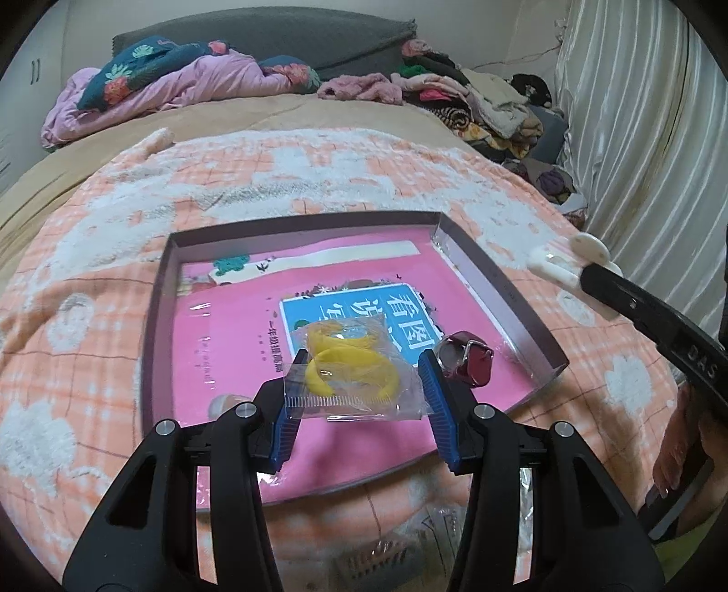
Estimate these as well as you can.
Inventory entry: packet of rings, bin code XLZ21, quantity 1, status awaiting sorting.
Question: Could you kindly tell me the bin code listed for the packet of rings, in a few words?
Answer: Bin code XLZ21

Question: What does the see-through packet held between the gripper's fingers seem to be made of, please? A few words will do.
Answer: Clear, thin plastic

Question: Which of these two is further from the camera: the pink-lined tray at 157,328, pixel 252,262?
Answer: Pixel 252,262.

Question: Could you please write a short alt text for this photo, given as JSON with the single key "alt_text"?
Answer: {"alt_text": "A black gripper with blue fingertips holds a clear plastic packet of yellow rings above a shallow box on a bed."}

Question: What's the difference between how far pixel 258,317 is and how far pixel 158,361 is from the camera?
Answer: About 64 mm.

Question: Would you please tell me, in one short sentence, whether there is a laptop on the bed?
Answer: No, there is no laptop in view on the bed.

